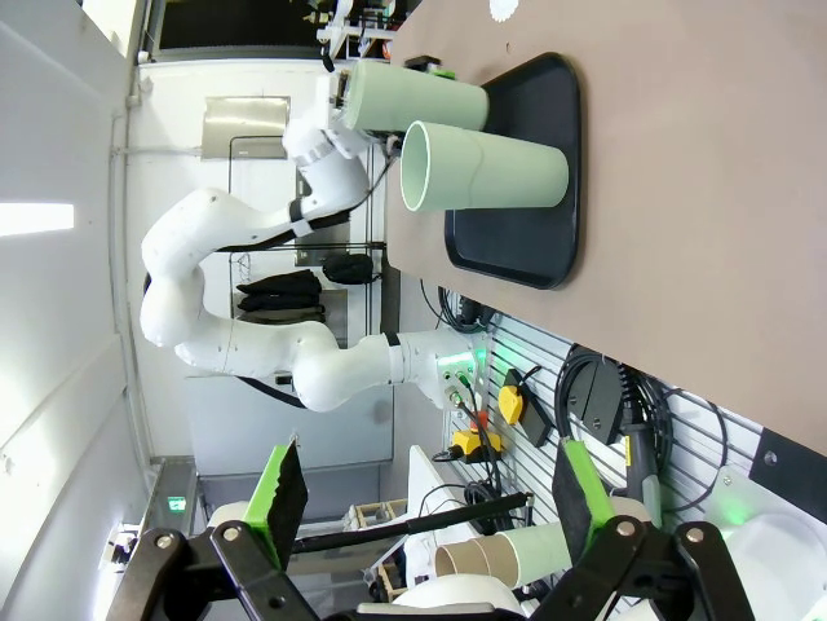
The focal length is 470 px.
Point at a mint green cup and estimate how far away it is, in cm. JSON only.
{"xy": [455, 168], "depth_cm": 40.5}
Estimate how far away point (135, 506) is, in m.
3.558
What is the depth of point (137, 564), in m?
0.080
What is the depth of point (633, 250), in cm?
37.7
